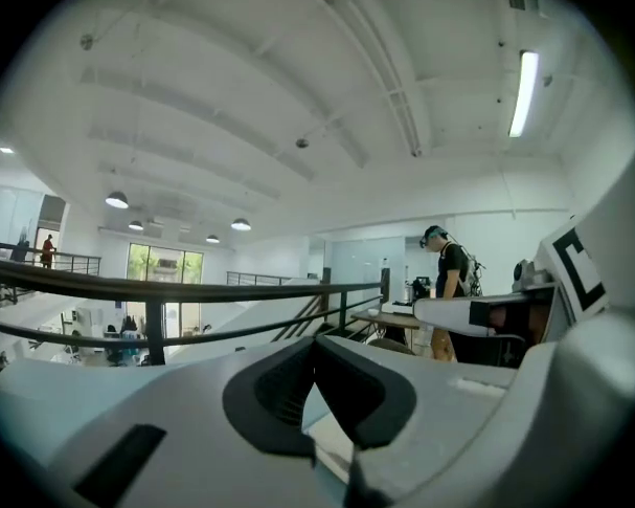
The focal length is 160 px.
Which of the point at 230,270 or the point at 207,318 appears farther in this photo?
the point at 230,270

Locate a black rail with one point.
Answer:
(150,291)

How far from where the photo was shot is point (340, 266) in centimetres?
529.5

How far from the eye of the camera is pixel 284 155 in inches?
127.23

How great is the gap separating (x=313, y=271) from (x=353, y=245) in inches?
67.20

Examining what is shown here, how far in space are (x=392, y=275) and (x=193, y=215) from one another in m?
7.293

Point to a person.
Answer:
(452, 270)

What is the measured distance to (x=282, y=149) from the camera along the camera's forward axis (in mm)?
3060

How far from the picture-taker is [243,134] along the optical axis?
8.256 ft

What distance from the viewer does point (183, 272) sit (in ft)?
17.390

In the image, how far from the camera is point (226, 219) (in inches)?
224.57

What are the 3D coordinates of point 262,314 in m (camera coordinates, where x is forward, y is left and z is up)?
(2.370, 0.892, -0.981)

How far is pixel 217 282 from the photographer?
19.319ft

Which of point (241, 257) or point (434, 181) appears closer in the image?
point (434, 181)

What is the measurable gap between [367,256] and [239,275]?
4962 mm

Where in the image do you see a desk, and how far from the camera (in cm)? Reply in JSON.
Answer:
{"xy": [400, 316], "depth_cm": 133.6}

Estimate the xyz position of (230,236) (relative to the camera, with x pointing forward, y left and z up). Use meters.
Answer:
(6.417, 3.827, 0.791)

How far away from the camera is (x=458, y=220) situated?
2.140 metres

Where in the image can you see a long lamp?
(524, 92)

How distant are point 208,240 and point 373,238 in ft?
19.781

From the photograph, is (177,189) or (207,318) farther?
(207,318)
